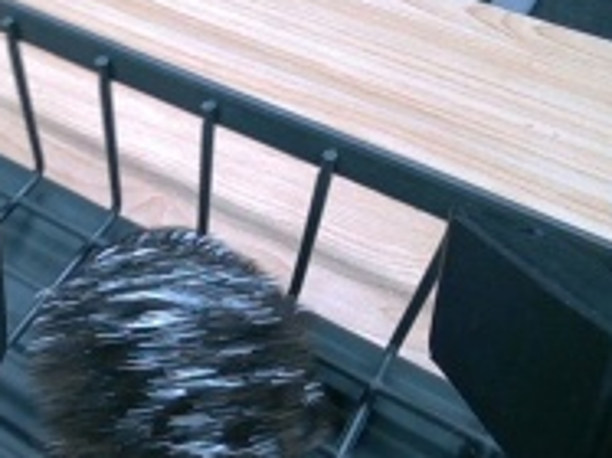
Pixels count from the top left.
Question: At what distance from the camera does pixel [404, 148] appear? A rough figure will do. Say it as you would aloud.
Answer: two hundred eighty-six millimetres

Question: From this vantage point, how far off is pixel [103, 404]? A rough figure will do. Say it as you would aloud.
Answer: one hundred twenty-three millimetres

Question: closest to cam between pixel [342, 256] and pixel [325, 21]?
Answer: pixel [342, 256]

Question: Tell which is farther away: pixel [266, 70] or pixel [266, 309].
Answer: pixel [266, 70]

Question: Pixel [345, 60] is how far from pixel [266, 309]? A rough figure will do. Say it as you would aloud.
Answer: two hundred one millimetres

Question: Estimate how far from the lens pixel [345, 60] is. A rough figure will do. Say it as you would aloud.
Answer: three hundred thirteen millimetres

